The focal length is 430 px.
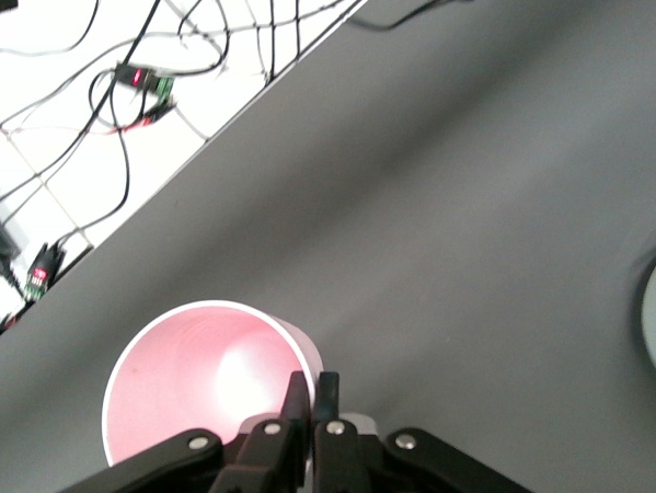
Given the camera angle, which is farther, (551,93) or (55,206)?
(55,206)

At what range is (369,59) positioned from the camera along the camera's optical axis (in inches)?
21.55

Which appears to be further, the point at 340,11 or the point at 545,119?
the point at 340,11

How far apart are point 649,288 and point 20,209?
85.9cm

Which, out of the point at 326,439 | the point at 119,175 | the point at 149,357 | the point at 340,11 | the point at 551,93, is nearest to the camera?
the point at 326,439

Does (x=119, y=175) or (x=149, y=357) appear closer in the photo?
(x=149, y=357)

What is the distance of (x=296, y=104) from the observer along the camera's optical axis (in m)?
0.565

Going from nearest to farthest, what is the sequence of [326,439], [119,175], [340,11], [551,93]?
[326,439]
[551,93]
[340,11]
[119,175]

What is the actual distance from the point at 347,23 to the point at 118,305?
50.5cm

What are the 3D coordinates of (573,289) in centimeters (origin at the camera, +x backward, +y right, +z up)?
(-51.7, 30.4, -5.4)

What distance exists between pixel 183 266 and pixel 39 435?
36.0 cm

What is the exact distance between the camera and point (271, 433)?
0.386 feet

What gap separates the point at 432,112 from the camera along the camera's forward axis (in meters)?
0.537

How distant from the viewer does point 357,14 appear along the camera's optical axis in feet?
1.799

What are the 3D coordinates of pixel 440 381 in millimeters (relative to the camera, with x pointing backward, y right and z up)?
(-548, 148, -177)

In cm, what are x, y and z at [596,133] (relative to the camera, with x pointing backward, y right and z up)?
(-50.6, 32.5, 13.7)

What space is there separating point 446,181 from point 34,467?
0.750 m

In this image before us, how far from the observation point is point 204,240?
594 millimetres

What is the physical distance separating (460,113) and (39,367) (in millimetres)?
711

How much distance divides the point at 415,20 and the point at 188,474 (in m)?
0.571

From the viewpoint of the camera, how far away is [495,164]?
527 millimetres

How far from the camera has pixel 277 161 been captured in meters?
0.572

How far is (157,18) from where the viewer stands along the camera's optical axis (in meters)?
0.592
